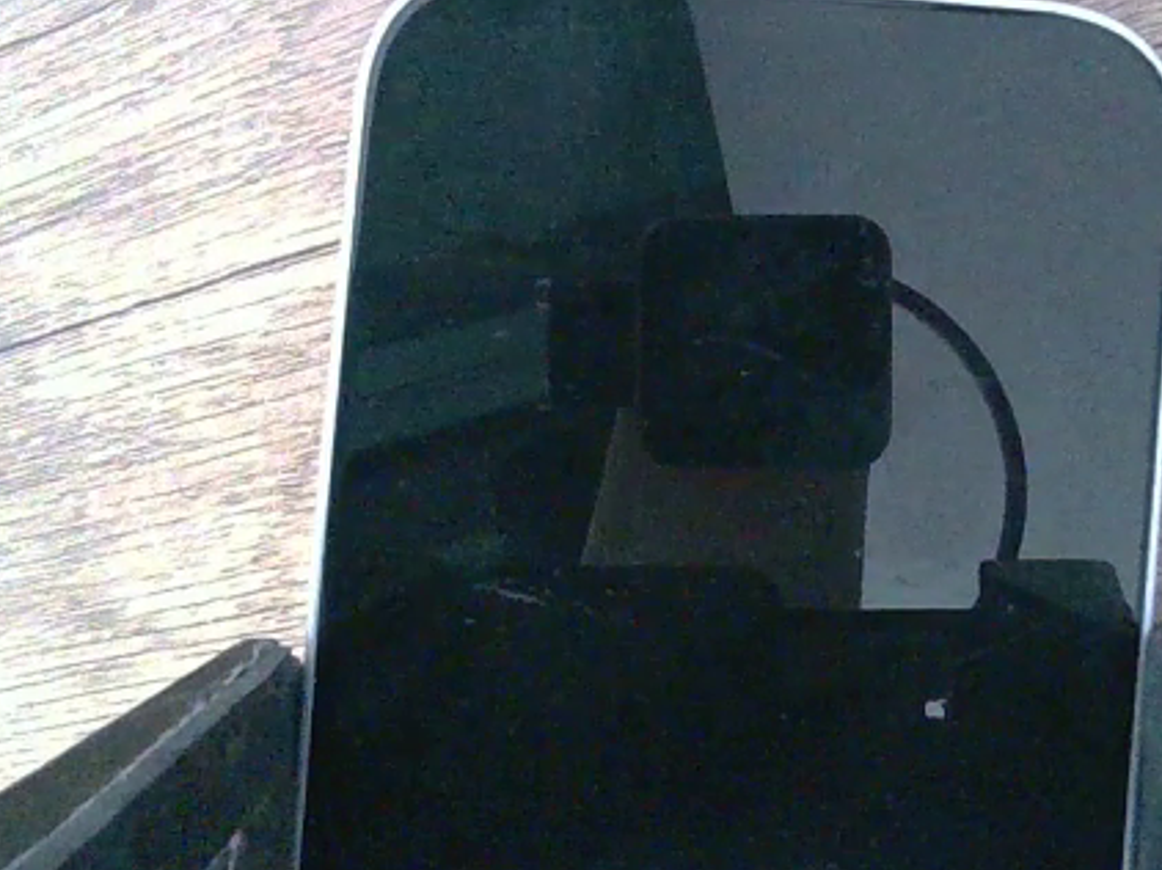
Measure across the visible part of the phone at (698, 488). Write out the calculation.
Actual size ≈ 7.0 cm
Edges: (322, 461), (1157, 522)
Size in the image = √((1157 - 322)² + (522 - 461)²) = 837 px
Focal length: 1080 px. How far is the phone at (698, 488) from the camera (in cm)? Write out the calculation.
Distance from the camera = focal length · actual size / size in the image = 1080 · 7.0 / 837 = 9.0 cm
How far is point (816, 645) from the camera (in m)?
0.09
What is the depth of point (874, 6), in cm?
9.2
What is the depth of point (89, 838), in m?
0.06
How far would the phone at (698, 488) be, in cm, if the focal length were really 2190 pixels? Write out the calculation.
Distance from the camera = focal length · actual size / size in the image = 2190 · 7.0 / 837 = 18.3 cm
